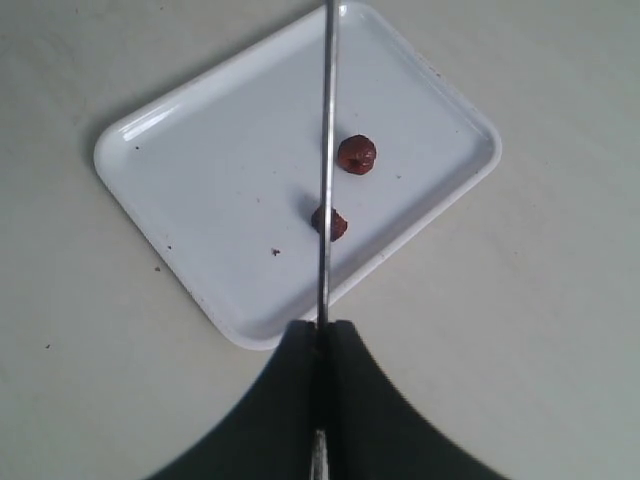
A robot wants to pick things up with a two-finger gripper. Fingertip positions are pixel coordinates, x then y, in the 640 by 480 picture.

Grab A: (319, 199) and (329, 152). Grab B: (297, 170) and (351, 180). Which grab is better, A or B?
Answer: B

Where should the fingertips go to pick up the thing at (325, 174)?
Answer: [[303, 180], [345, 185]]

